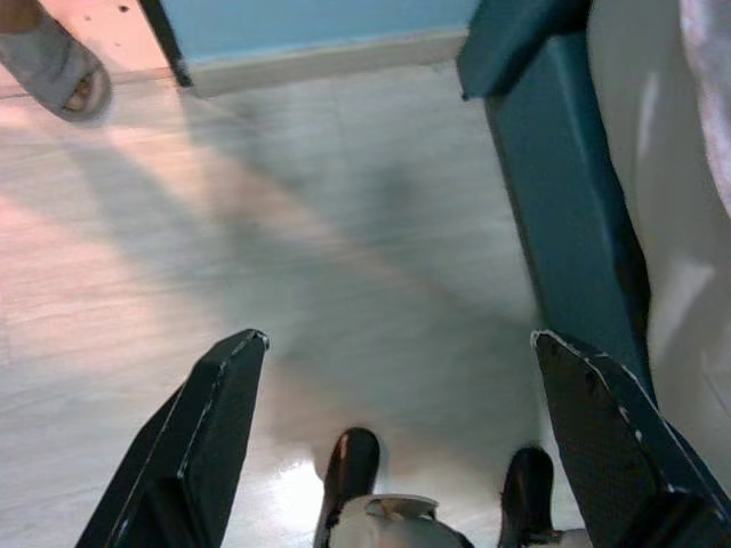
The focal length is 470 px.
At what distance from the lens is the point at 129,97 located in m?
0.732

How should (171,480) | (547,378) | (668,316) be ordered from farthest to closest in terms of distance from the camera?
(668,316) → (547,378) → (171,480)

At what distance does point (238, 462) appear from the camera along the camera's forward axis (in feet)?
0.307

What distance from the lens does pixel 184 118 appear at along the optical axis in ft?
2.417

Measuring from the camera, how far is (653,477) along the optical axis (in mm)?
67

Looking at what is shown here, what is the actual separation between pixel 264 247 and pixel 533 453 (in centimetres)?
50.7

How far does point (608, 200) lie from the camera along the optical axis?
1.789 feet

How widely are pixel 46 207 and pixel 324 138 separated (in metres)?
0.430

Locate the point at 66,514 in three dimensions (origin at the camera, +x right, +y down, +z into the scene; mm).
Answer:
(-398, 315, 608)

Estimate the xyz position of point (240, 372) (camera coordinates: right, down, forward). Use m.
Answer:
(-0.025, 0.019, 0.091)

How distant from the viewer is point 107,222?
686mm

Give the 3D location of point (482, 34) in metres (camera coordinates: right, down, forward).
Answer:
(0.175, -0.373, 0.721)

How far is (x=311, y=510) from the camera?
0.641 m

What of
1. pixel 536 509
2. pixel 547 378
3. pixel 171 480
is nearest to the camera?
pixel 171 480

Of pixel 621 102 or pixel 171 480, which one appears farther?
pixel 621 102

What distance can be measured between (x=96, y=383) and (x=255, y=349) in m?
0.653

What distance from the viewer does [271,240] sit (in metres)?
0.712

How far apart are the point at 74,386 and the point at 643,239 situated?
73.5cm

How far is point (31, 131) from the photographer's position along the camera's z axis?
0.699m

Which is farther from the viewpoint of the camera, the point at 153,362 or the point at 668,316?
the point at 153,362

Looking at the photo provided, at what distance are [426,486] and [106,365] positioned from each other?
48.2 cm

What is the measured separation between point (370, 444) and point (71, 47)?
69.6 cm
